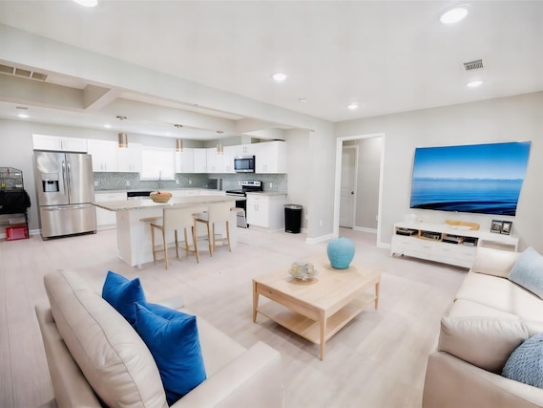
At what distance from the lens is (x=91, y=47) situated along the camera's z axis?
239 centimetres

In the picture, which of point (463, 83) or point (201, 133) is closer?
point (463, 83)

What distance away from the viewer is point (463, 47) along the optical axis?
2.26m

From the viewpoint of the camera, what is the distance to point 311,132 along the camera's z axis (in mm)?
5152

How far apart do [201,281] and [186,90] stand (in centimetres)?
240

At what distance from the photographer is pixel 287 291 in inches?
83.5

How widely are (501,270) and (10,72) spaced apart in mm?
5324

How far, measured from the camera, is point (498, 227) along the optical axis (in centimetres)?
371

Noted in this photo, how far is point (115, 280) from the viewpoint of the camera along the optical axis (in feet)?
4.71

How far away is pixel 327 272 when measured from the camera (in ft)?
8.24

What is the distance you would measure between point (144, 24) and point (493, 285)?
144 inches

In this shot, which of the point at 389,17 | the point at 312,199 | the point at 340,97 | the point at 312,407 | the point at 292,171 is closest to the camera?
the point at 312,407

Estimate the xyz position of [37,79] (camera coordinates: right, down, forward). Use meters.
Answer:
(-2.72, -1.44, 3.05)

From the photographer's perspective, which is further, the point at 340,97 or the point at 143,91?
the point at 340,97

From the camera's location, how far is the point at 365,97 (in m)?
3.75

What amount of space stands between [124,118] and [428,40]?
414 cm

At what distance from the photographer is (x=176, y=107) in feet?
14.6

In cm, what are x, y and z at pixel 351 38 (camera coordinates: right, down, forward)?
(67, -137, 215)

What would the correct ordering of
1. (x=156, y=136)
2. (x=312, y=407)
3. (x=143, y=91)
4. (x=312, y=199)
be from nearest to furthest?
(x=312, y=407), (x=143, y=91), (x=312, y=199), (x=156, y=136)

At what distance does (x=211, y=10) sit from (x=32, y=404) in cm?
281

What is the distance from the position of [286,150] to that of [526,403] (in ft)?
19.1

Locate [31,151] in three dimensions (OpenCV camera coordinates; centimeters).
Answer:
(-521, -114, 570)

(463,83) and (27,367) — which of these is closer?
(27,367)
